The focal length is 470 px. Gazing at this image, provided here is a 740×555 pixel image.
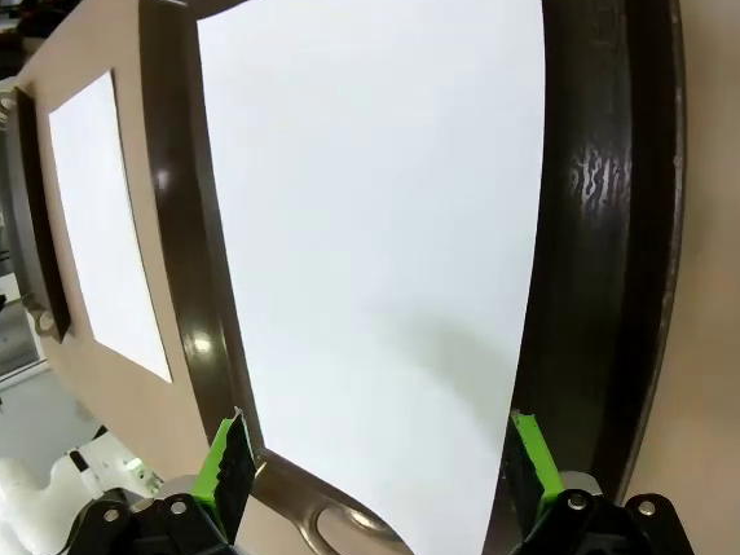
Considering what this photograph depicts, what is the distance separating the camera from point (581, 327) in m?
0.164

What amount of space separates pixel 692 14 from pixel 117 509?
0.704 ft

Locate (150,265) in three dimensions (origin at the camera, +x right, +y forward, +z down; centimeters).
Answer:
(-19.0, 37.5, -1.0)

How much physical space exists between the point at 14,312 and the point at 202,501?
188.21 inches

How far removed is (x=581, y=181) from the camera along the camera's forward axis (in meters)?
0.149

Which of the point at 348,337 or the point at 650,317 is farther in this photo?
the point at 348,337

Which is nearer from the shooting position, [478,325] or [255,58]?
[478,325]

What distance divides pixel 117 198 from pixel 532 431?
39.9 cm

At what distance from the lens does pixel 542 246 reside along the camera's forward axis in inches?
6.48

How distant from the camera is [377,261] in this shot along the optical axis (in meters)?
0.215

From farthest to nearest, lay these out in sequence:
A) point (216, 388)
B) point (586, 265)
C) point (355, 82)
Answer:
point (216, 388)
point (355, 82)
point (586, 265)

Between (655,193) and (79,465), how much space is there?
3.447 feet

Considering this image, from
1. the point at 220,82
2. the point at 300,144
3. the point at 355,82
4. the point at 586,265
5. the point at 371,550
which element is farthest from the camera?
the point at 371,550

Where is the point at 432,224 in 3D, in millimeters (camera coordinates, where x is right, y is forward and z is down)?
(26, 191, -22)

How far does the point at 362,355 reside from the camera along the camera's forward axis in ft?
0.786

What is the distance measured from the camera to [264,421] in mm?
320

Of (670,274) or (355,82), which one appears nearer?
(670,274)

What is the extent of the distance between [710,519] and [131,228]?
1.488 feet

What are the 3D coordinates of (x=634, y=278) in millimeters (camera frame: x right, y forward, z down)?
(92, 145, 0)

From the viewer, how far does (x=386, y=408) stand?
0.241m

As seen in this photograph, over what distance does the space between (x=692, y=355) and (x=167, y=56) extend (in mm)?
319

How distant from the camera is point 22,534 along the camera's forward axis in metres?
0.624

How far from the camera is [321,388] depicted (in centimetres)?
26.9
